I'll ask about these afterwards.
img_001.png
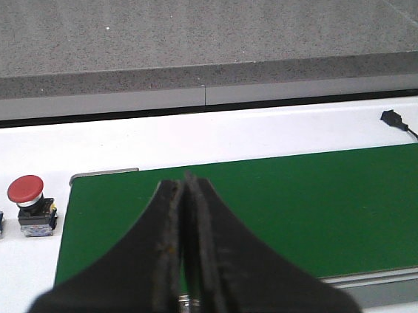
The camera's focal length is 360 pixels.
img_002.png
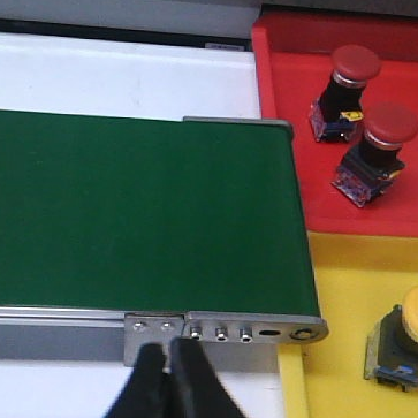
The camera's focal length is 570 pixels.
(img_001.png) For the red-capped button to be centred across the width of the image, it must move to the right.
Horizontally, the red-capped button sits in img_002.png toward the right.
